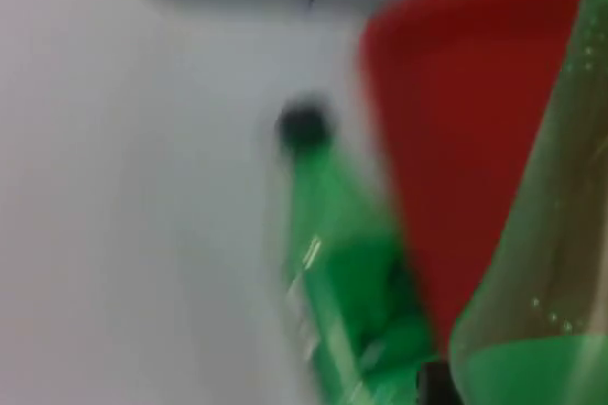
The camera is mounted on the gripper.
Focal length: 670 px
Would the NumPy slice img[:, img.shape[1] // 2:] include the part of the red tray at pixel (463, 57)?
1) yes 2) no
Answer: 1)
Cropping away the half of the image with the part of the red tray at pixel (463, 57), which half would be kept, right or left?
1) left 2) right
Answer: 1)
